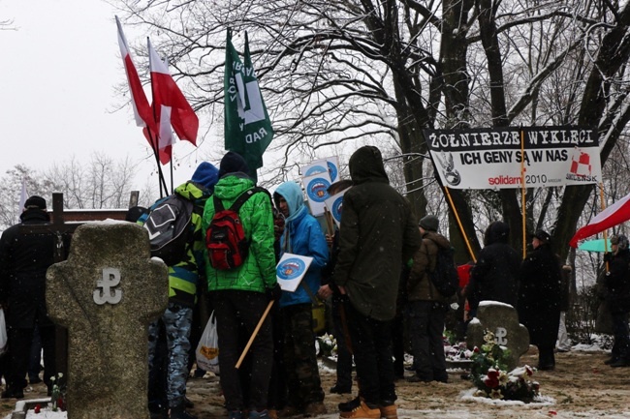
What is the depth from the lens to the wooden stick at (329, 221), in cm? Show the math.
Edge pixels: (326, 206), (330, 236)
Physical size across the line of sight ≈ 31.4 cm
Apparent size = √((330 - 326)² + (236 - 206)²) = 30 px
Focal length ≈ 880 px
Distance from the camera = focal length · physical size / apparent size = 880 · 31.4 / 30 = 921.1 cm
